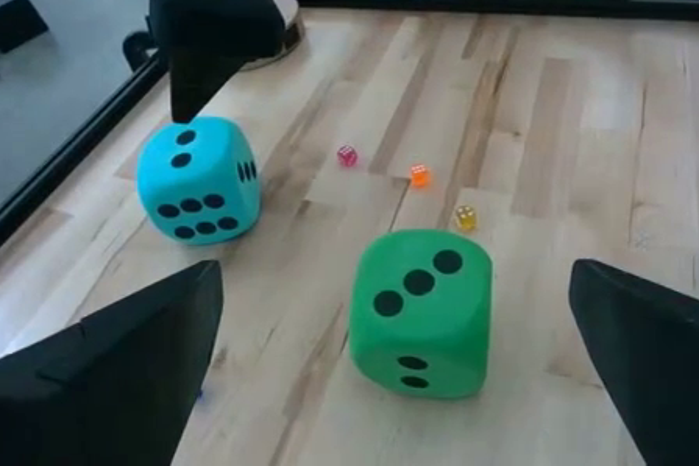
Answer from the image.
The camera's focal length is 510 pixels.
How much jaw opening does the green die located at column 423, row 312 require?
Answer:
approximately 77 millimeters
